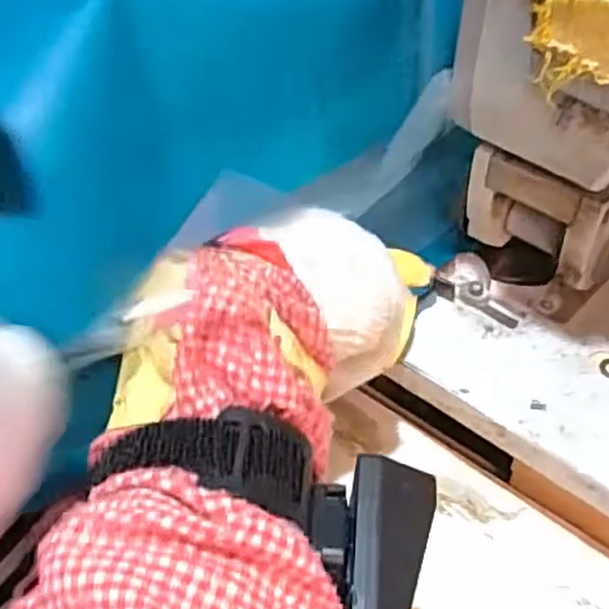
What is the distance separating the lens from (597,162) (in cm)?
31.5

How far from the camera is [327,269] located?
0.971 ft

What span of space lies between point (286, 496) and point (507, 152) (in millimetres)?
227

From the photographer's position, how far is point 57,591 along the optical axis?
6.49 inches

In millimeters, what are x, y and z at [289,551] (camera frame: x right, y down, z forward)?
(-4, 64, 176)

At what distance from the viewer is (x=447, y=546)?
341 millimetres

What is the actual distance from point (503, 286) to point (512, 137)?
0.091 m

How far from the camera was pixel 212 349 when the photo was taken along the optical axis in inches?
8.69

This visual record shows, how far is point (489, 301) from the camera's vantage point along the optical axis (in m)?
0.395

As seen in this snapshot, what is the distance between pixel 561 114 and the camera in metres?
0.313

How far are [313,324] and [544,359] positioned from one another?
0.515 ft

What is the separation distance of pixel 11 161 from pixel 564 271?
0.258 m

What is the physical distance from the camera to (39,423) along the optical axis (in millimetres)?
198

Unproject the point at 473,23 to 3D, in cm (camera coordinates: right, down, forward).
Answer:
(7.3, -11.2, 32.7)

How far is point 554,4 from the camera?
0.284m

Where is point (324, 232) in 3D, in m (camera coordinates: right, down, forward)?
(0.010, -0.025, 0.301)
